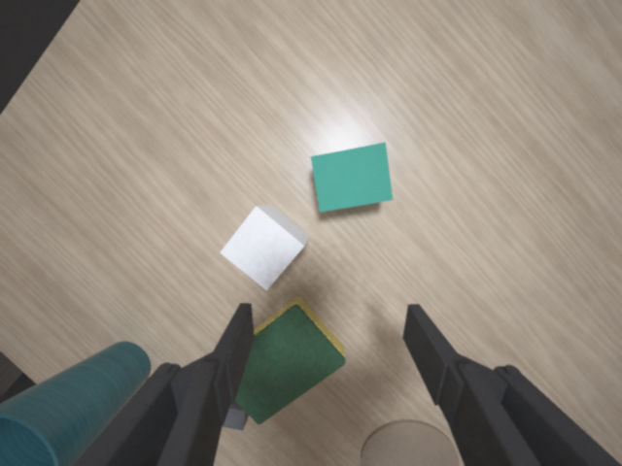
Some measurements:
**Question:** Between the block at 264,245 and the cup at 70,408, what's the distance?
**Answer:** 19.3 centimetres

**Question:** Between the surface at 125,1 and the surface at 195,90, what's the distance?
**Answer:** 9.7 centimetres

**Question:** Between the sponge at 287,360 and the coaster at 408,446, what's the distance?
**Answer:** 16.5 centimetres

